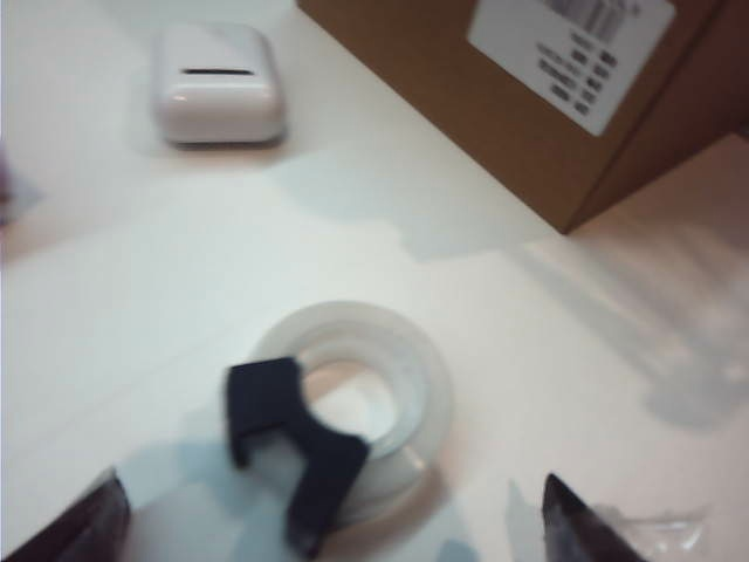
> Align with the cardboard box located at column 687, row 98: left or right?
Right
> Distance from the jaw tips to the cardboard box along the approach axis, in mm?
102 millimeters
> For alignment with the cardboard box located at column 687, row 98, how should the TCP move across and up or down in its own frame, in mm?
Right: 99 millimeters / up: 50 millimeters
